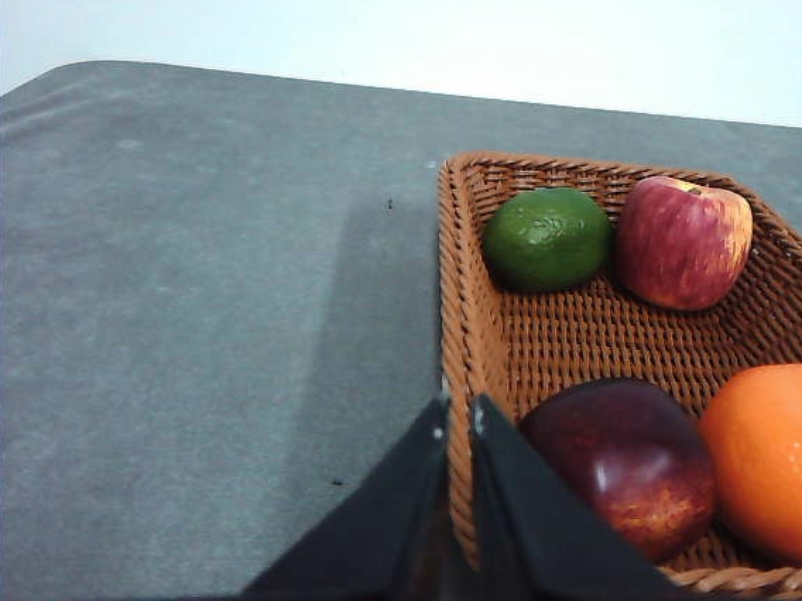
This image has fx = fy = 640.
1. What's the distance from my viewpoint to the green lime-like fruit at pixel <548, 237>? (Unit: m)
0.336 m
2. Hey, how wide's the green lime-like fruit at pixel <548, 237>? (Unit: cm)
7.1 cm
